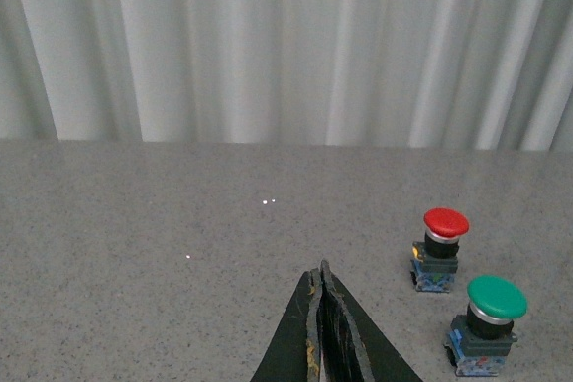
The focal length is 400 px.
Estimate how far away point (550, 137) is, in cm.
65.9
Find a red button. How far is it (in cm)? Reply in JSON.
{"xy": [444, 221], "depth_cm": 34.4}
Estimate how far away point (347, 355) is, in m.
0.07
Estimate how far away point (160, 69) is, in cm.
63.0
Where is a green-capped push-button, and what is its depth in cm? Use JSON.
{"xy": [495, 294], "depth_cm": 27.1}
